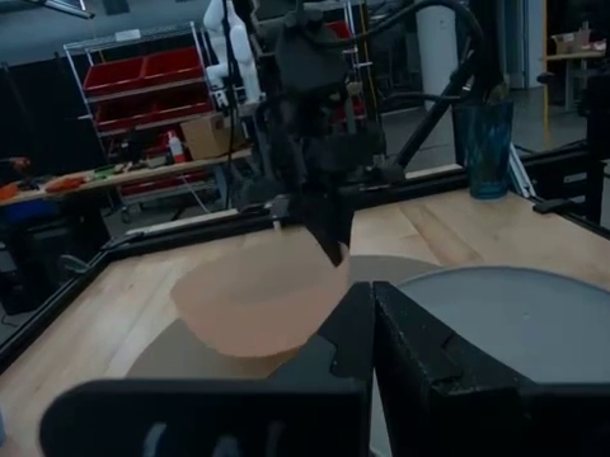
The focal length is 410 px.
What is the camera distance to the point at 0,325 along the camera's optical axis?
108.62 inches

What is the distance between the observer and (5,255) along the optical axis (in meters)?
2.81

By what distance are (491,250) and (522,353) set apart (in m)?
0.20

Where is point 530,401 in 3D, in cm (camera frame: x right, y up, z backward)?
(2.0, -1.5, -3.4)

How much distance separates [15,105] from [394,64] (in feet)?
12.99

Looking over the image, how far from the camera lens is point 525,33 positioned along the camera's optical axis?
4.49 meters

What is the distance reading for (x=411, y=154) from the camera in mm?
741

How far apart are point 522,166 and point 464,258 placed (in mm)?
277

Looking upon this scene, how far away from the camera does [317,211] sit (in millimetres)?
416

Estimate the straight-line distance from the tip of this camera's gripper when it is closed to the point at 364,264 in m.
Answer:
0.45

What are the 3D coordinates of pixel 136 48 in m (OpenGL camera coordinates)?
(-1.680, 1.808, -4.291)

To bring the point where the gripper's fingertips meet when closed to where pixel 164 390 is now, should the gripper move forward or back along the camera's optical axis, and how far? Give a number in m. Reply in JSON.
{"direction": "back", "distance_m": 0.073}

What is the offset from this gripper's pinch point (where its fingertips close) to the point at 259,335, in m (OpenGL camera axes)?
(-0.059, -0.075, -0.262)

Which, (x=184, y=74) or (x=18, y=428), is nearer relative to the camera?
(x=18, y=428)

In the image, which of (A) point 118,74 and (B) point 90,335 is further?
(A) point 118,74

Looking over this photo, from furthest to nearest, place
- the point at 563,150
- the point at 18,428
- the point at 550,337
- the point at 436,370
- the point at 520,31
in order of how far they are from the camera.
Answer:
the point at 520,31 → the point at 563,150 → the point at 18,428 → the point at 550,337 → the point at 436,370

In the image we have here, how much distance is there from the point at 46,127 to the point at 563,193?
4.73 m

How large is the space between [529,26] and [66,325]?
5385mm

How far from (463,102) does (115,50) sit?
4495 millimetres

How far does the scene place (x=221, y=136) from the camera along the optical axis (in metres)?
2.76

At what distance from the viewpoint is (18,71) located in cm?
417.6

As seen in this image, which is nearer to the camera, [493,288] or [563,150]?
[493,288]

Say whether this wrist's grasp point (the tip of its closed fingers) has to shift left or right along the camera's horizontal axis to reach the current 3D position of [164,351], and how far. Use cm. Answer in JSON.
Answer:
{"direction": "left", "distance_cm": 16.9}

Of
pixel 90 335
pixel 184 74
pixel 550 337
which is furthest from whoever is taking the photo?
pixel 184 74

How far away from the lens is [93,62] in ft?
13.81

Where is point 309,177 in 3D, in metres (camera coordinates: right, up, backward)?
(0.005, 0.051, -0.411)

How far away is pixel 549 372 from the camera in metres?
0.30
